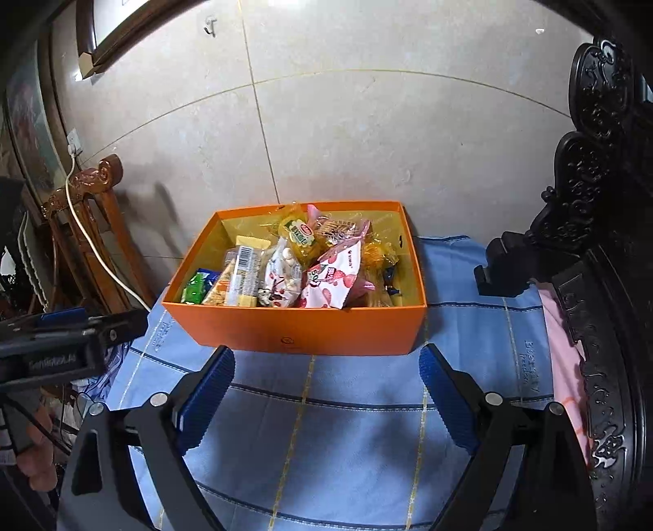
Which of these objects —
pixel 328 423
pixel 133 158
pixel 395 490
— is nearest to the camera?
pixel 395 490

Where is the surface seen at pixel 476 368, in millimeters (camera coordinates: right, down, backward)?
(209, 127, -294)

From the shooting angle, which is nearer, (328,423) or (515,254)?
(328,423)

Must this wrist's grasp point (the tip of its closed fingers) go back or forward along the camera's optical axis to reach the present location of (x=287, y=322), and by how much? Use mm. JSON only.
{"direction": "forward", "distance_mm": 148}

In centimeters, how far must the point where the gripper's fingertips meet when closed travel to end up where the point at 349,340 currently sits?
17.9

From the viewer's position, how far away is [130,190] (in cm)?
48.1

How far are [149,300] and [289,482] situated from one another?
487 millimetres

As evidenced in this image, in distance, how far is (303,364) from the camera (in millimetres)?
334

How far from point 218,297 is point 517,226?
51.2 cm

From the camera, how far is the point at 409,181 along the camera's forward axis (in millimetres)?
371

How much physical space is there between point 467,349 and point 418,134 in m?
0.322

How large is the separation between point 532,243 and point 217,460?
54.0cm

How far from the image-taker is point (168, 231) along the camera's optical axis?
571mm

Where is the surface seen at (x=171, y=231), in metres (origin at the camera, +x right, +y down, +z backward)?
(-0.419, -0.124, -0.571)

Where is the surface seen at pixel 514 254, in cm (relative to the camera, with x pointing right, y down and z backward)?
(28.4, -3.7, -30.8)

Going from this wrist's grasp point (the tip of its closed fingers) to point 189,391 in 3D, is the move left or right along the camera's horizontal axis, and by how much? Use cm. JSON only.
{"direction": "left", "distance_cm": 5.1}

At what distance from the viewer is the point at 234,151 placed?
385mm

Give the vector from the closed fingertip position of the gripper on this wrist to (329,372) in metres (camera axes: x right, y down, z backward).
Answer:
(0.000, 0.090, -0.195)

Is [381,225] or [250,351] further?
[381,225]

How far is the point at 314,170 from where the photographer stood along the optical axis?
0.391 m

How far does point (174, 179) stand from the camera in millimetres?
444

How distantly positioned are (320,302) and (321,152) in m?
0.245

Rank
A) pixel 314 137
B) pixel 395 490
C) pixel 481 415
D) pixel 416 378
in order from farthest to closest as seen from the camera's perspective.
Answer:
pixel 314 137 → pixel 416 378 → pixel 395 490 → pixel 481 415

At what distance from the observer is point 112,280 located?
19.95 inches

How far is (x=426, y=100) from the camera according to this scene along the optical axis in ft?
0.883

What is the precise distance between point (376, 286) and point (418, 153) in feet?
0.698

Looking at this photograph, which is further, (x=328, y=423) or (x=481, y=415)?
(x=328, y=423)
